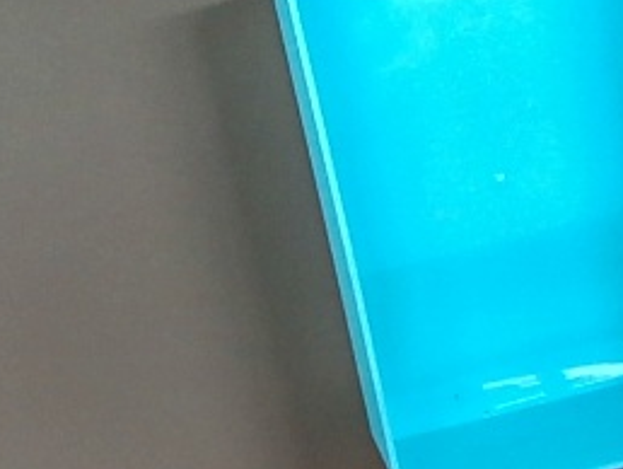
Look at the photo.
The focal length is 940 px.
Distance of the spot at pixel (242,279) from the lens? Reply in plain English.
The distance between the camera and the spot at pixel (242,279) comes out to 59.1 cm.
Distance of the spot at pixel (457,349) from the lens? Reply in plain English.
The distance between the camera and the spot at pixel (457,349) comes out to 61.9 cm.
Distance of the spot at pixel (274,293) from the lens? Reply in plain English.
The distance between the camera and the spot at pixel (274,293) comes out to 59.5 cm.
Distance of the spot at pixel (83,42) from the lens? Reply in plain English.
The distance between the camera and the spot at pixel (83,42) comes out to 56.0 cm.
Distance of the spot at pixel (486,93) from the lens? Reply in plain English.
The distance between the camera and the spot at pixel (486,93) comes out to 60.6 cm.
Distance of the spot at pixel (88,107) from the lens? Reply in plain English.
The distance between the camera and the spot at pixel (88,107) comes out to 56.4 cm.
